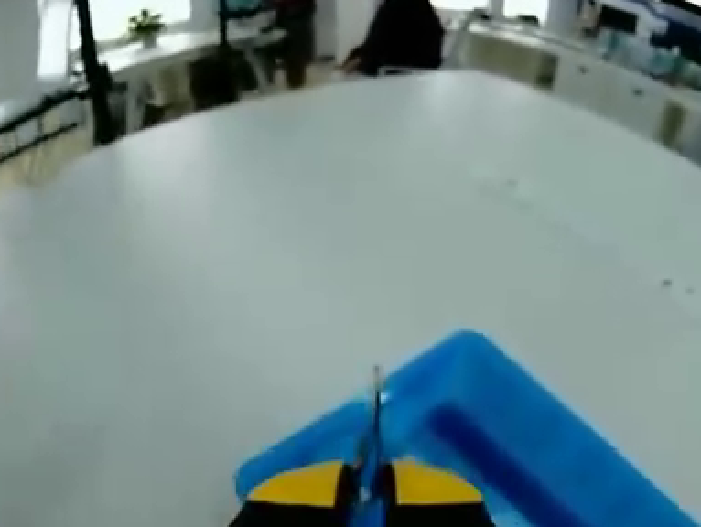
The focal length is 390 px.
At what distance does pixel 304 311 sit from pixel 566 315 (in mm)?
185

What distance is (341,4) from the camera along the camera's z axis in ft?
10.331

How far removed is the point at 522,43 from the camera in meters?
2.272

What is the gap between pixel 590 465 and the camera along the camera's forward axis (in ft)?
0.396

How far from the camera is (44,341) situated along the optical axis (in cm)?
22.1

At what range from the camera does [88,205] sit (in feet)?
1.221

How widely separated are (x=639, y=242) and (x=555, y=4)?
18.228ft

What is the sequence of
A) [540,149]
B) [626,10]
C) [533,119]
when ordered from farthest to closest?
[626,10] > [533,119] > [540,149]

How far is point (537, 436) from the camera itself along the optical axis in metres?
0.141

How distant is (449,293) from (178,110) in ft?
8.407

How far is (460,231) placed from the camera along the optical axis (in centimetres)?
32.5

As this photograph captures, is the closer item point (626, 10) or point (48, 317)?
point (48, 317)

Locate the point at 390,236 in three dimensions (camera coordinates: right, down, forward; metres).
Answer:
(0.033, -0.022, 0.317)

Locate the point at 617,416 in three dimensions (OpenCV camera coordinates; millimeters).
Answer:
(161, 92, 181)

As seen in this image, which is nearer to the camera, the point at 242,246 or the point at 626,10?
the point at 242,246

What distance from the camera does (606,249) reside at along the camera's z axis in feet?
1.010

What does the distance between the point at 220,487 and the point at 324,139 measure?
42.0 cm

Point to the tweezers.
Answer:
[379,401]
